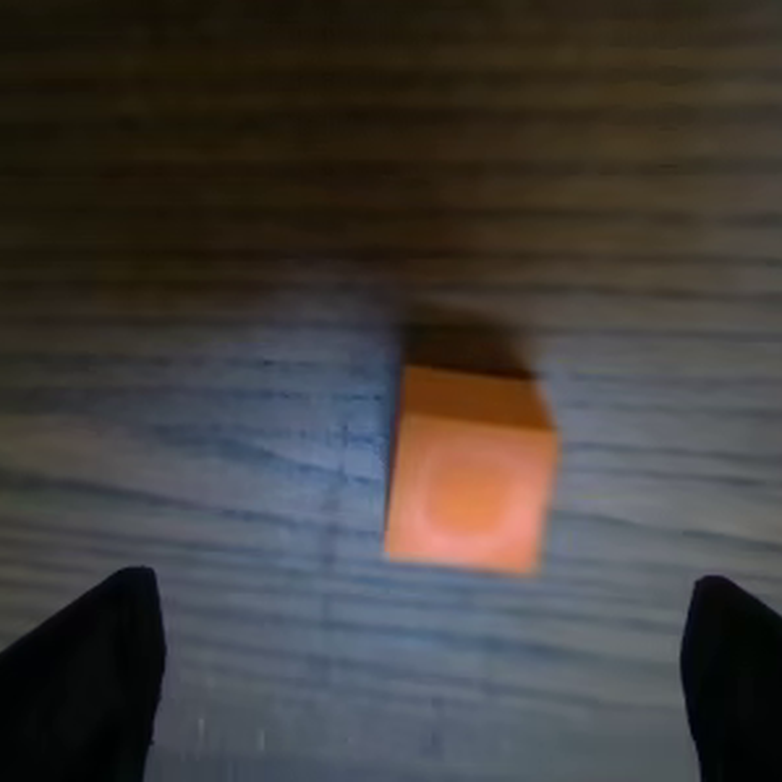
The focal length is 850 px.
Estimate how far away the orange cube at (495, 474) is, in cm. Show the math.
Real size ≈ 2.5 cm
Edges: (395, 462), (554, 481)
Size in pixels = √((554 - 395)² + (481 - 462)²) = 160 px
Depth = focal length × real size / size in pixels = 850 × 2.5 / 160 = 13.3 cm
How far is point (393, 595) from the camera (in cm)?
17.0
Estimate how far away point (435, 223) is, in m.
0.15
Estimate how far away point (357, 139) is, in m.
0.15
